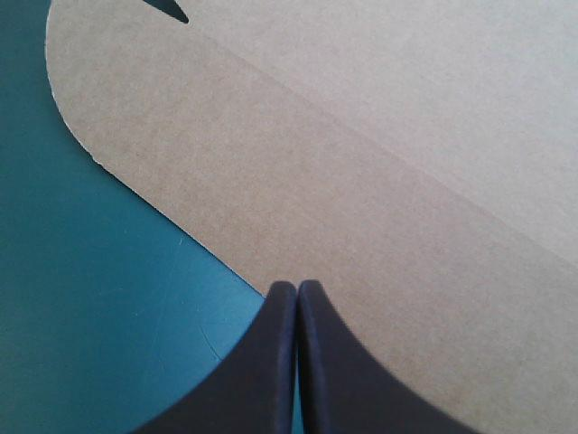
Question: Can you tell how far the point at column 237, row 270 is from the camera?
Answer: 9.3 in or so.

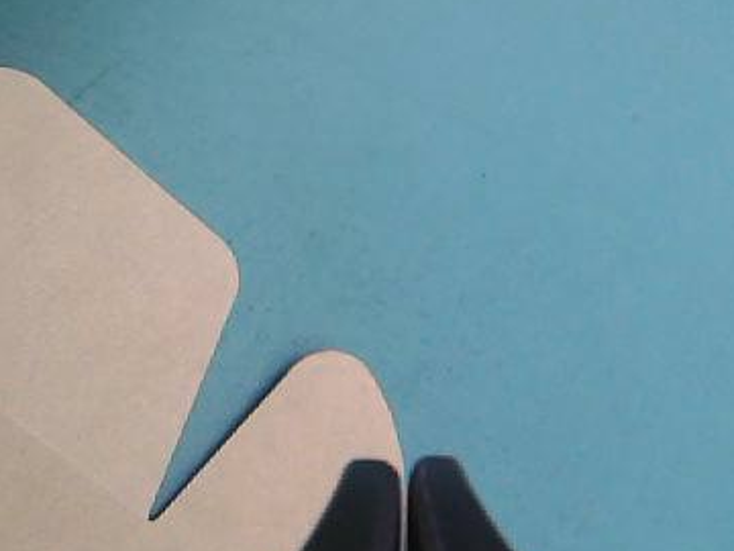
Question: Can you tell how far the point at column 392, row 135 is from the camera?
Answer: 16.7 in or so.

